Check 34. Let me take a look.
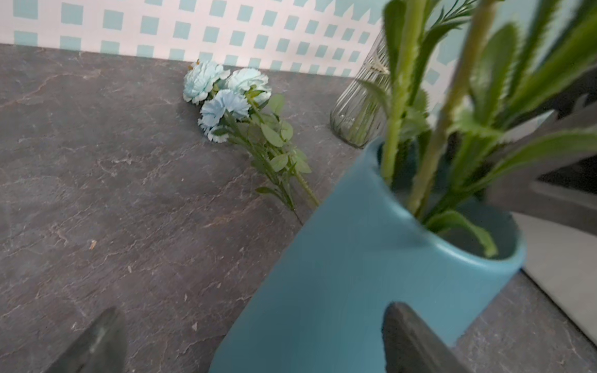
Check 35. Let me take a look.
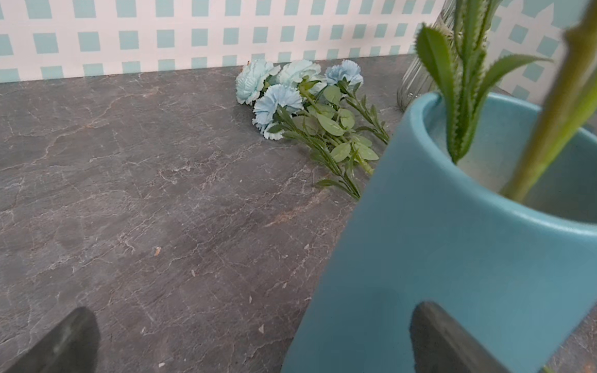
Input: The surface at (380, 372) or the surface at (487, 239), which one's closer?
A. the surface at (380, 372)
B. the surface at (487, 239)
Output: B.
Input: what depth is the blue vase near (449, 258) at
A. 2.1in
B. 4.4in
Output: B.
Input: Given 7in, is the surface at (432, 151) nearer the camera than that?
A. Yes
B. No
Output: A.
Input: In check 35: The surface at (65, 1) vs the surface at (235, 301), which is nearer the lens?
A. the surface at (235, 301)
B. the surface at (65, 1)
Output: A.
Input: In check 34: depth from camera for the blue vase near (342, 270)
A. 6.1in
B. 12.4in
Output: A.
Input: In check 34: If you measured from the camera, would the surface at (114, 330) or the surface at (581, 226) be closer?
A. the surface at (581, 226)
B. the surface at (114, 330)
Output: B.
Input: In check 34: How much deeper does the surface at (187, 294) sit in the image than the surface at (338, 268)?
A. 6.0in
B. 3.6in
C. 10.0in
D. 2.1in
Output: A.
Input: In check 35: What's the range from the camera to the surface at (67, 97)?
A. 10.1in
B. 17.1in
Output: B.
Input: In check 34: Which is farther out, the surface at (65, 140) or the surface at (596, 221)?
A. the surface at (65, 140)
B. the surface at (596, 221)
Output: A.
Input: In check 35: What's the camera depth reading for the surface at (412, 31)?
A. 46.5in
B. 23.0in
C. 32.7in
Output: C.
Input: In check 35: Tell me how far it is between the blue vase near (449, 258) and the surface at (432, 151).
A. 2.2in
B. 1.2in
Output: B.
